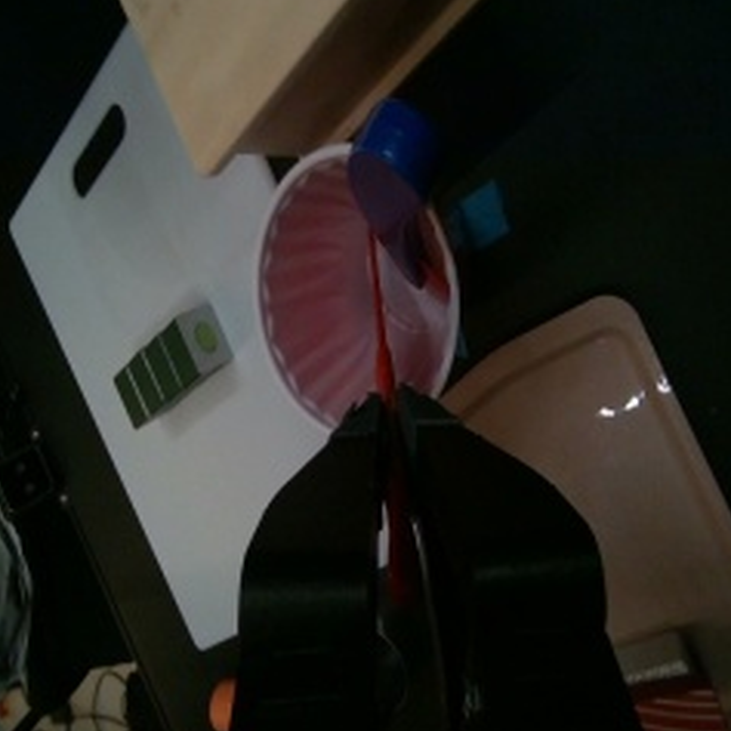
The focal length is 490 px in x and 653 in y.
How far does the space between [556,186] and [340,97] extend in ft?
0.425

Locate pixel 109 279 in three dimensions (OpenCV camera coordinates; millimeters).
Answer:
(-232, -59, 438)

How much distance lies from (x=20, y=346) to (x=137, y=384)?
0.226 m

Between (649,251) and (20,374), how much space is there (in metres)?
0.597

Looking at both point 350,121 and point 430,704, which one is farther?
point 430,704

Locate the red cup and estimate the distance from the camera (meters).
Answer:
(359,272), 0.301 meters

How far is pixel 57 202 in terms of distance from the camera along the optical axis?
1.472 feet

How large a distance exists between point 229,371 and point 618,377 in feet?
0.933

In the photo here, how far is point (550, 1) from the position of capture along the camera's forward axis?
0.259 metres

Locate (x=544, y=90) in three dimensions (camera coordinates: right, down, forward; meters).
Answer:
(0.101, -0.116, 0.268)

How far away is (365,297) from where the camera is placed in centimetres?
30.5

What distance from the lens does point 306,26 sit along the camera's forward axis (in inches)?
7.86

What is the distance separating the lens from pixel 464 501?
8.4 centimetres

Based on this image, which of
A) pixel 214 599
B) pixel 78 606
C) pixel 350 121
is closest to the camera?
pixel 350 121

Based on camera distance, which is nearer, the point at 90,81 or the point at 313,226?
the point at 313,226

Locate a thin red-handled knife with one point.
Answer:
(387, 374)

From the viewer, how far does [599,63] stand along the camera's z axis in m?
0.255

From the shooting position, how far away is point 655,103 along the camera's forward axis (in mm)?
248

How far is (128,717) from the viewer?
23.71 inches
